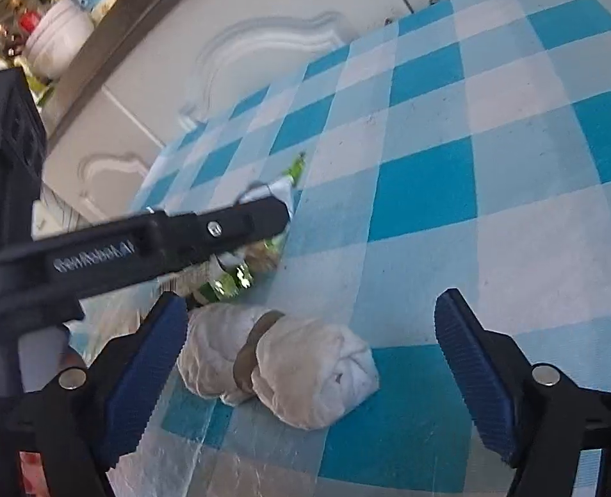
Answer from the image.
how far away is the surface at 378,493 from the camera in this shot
12 cm
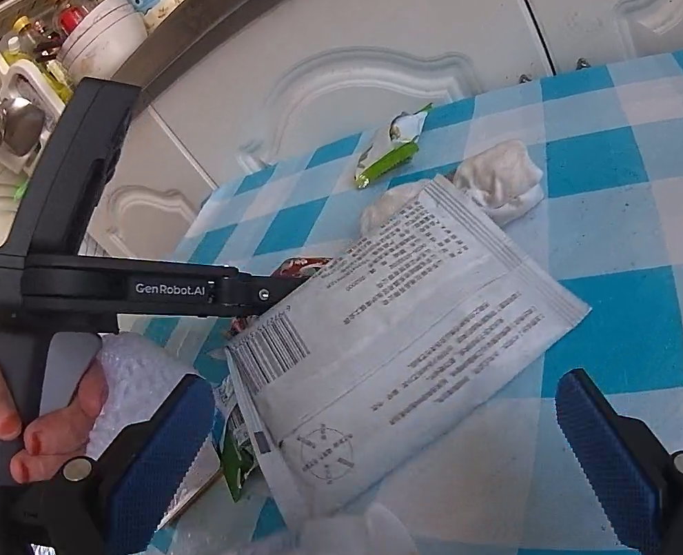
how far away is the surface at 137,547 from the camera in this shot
7 cm
